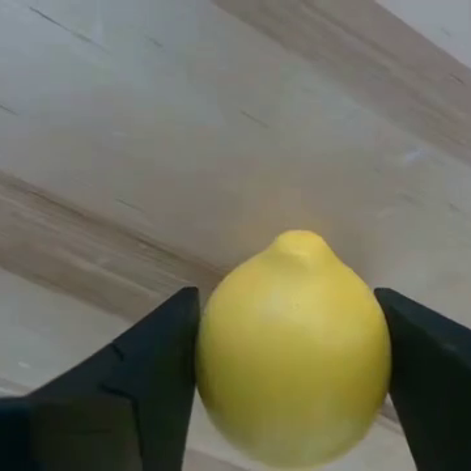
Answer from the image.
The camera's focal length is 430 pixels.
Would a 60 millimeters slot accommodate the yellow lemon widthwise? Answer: yes
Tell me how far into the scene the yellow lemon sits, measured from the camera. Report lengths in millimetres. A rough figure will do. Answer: 82
